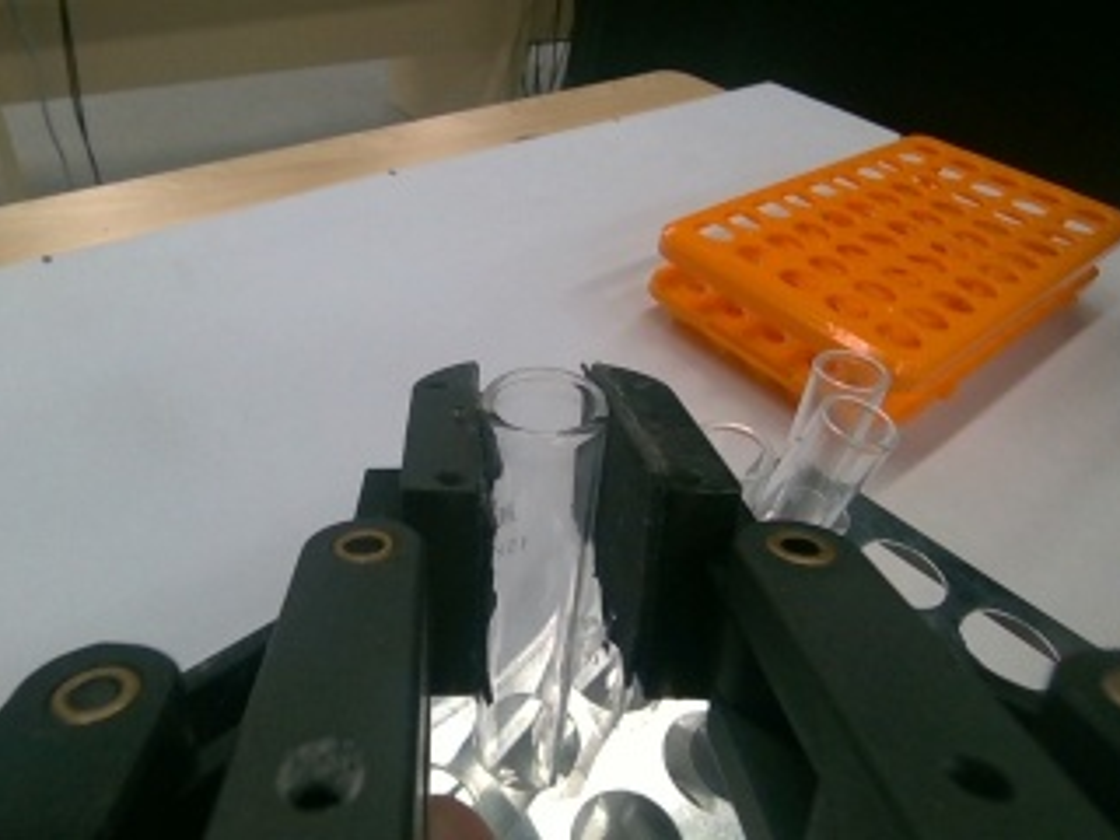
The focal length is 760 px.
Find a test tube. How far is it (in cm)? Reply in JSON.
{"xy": [544, 404], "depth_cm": 9.4}
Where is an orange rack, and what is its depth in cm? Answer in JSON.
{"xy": [904, 253], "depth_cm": 33.5}
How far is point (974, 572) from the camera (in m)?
0.168
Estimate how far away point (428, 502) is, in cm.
7.8
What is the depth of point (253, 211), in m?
0.410
